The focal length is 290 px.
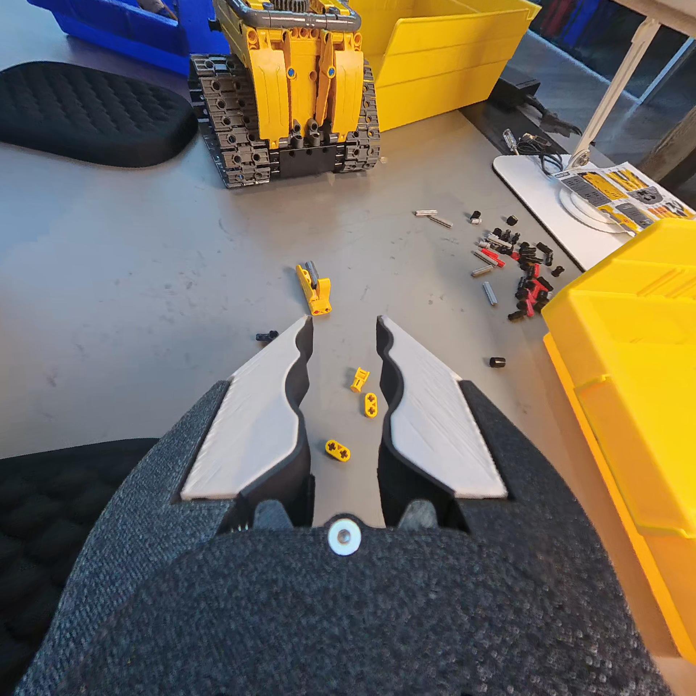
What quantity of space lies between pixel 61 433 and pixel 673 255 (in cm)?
35.9

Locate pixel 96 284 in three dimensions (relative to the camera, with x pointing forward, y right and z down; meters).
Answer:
(0.203, -0.175, -0.044)

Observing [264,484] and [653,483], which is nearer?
[264,484]

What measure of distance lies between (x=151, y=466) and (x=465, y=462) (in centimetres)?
7.3

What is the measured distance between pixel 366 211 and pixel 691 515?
0.293m

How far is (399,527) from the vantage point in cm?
5.7

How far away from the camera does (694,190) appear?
1917 mm

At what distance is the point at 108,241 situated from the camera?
0.731 ft

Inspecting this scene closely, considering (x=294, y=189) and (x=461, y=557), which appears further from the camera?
(x=294, y=189)

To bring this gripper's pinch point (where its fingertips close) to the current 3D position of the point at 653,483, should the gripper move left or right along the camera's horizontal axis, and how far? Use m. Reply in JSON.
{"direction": "right", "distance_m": 0.148}

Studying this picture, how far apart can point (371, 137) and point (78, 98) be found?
0.278 m

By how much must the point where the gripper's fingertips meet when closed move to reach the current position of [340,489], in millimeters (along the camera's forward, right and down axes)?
(9, -4, 93)

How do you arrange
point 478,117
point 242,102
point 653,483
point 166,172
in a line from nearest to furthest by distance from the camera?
1. point 653,483
2. point 242,102
3. point 166,172
4. point 478,117

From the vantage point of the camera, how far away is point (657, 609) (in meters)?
0.155

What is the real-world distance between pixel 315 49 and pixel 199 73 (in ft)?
0.292

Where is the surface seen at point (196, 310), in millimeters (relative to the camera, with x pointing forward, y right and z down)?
(205, -106, -26)

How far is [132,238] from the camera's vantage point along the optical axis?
22.8 cm

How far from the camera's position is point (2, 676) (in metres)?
0.099

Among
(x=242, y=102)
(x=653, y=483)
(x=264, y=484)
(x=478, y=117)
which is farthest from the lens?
(x=478, y=117)

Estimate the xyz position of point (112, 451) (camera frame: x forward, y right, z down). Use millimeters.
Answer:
(139, -112, 49)

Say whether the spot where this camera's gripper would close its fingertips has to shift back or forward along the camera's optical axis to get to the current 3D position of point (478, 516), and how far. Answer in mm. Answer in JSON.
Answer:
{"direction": "back", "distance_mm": 94}

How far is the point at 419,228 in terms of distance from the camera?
0.286 m

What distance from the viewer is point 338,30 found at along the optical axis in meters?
0.210

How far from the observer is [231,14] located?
204 millimetres

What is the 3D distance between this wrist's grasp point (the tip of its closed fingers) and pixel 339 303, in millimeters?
77

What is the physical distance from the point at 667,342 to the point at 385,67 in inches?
14.36

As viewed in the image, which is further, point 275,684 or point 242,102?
point 242,102
